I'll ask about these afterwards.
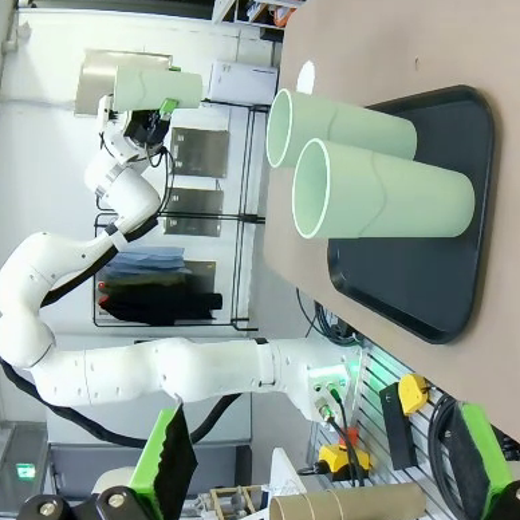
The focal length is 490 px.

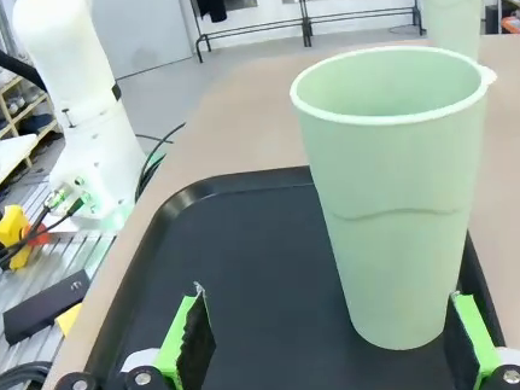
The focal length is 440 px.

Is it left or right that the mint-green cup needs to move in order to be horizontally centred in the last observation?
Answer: left
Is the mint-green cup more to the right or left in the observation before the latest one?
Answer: right
